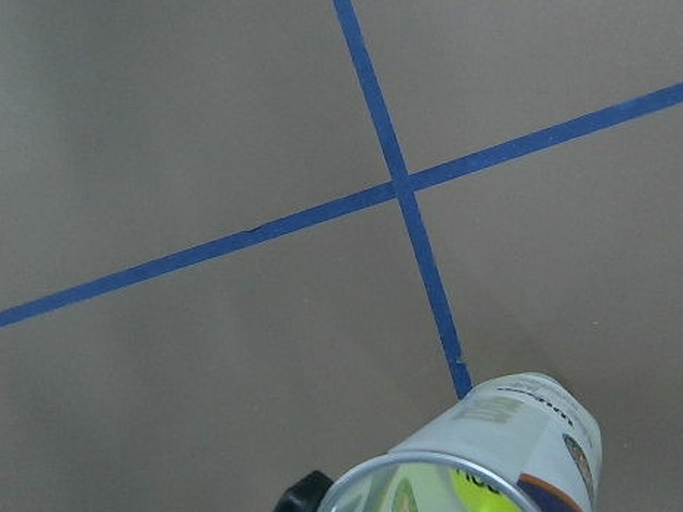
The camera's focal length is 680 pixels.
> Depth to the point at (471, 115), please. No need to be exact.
Roughly 37 cm from the viewpoint.
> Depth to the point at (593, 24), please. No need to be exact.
Roughly 35 cm from the viewpoint.
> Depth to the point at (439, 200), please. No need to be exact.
Roughly 38 cm from the viewpoint.
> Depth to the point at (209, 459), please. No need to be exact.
Roughly 43 cm from the viewpoint.
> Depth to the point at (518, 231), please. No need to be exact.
Roughly 37 cm from the viewpoint.
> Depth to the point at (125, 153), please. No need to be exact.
Roughly 43 cm from the viewpoint.
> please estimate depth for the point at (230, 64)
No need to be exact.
The camera is 41 cm from the point at (230, 64).
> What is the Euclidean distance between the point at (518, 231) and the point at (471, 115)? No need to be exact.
Best guess: 7 cm.
